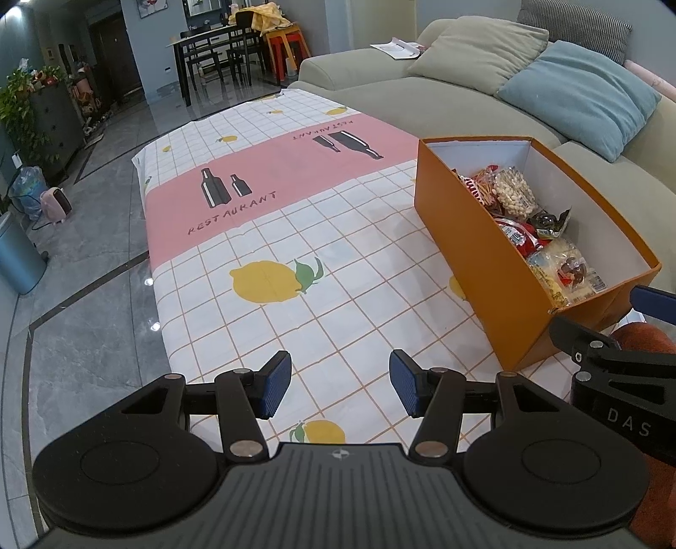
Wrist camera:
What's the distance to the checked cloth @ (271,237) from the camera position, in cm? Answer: The camera is 45.7 cm from the checked cloth @ (271,237).
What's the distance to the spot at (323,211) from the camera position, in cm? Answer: The camera is 48.6 cm from the spot at (323,211).
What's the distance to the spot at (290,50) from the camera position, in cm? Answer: The camera is 226.0 cm from the spot at (290,50).
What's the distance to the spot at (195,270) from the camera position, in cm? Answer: The camera is 42.6 cm from the spot at (195,270).
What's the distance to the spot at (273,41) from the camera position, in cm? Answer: The camera is 221.0 cm from the spot at (273,41).
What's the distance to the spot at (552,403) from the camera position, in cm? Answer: The camera is 6.6 cm from the spot at (552,403).
